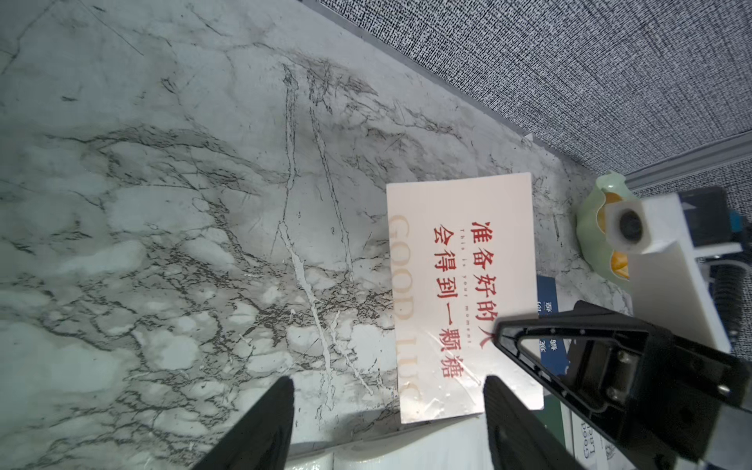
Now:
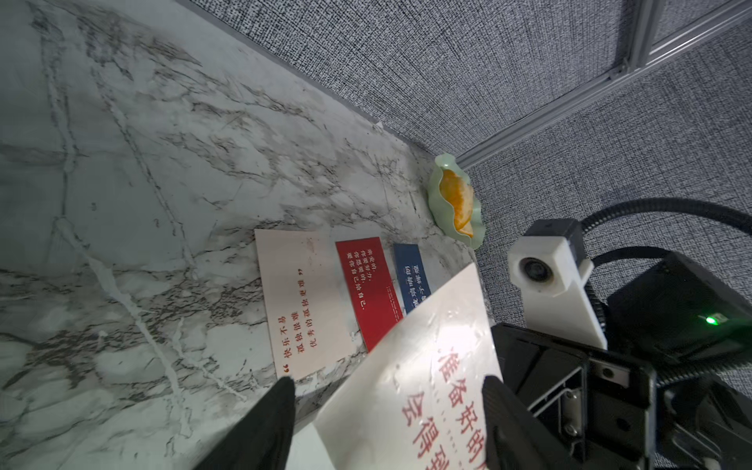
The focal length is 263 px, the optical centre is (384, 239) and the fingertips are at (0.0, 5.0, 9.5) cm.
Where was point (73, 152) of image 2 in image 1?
[293, 173]
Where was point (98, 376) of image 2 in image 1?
[286, 342]
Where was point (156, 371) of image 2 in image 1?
[318, 349]
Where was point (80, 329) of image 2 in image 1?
[282, 305]
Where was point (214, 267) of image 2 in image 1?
[365, 273]
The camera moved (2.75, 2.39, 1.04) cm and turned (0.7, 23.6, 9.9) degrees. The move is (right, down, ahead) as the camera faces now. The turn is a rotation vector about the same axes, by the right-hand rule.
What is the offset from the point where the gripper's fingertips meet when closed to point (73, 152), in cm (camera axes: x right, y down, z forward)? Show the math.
Same point in image 1: (293, 173)
Lens distortion: small
Corrected for the turn = (293, 173) rotated by (-0.7, -23.6, -9.9) degrees = (128, 190)
Parallax in x = 128 - 73 = 55 px
Pixels from centre = 128 - 384 = -256 px
Depth = (focal length * move right - pixels from centre * move ahead) / parallax = (263 * 2.75 - (-256) * 1.04) / 55 = (723.25 - (-266.24)) / 55 = 989.49 / 55 = 18.0 cm
Right of the camera ≈ -21.3 cm
Down from the camera ≈ -5.6 cm
From the fingertips = (right, down, depth) - fingertips = (-21.3, -5.6, 18.0) - (0.0, 5.0, 9.5) = (-21.3, -10.6, 8.5) cm
If I closed now, would that point be between the fingertips? no
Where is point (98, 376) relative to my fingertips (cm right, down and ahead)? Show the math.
Same point in image 1: (286, 342)
Lens distortion: small
Corrected for the turn = (286, 342) rotated by (-0.7, -23.6, -9.9) degrees = (158, 406)
Parallax in x = 158 - 98 = 60 px
Pixels from centre = 158 - 384 = -226 px
Depth = (focal length * move right - pixels from centre * move ahead) / parallax = (263 * 2.75 - (-226) * 1.04) / 60 = (723.25 - (-235.04)) / 60 = 958.29 / 60 = 16.0 cm
Right of the camera ≈ -17.5 cm
Down from the camera ≈ 7.8 cm
From the fingertips = (right, down, depth) - fingertips = (-17.5, 7.8, 16.0) - (0.0, 5.0, 9.5) = (-17.5, 2.8, 6.5) cm
If I closed now, would that point be between the fingertips? no
